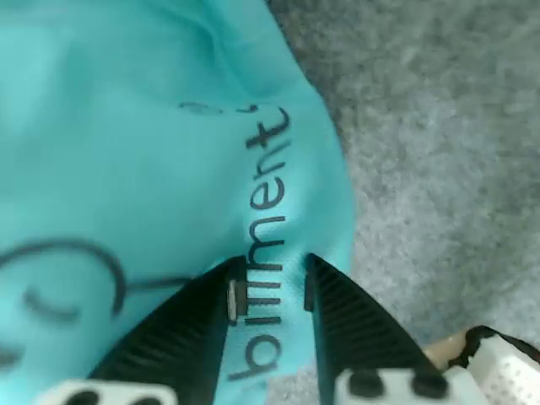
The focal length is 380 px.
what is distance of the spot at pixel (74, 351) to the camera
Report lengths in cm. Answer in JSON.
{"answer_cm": 7.7}
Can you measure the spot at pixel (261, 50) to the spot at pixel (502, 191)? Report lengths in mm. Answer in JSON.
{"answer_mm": 128}
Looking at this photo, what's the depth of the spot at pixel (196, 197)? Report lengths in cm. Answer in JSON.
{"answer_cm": 9.6}
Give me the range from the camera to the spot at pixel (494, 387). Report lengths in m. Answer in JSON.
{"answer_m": 0.213}
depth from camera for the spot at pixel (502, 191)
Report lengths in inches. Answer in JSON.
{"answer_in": 6.7}
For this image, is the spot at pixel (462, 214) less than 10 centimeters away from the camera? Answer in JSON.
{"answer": false}
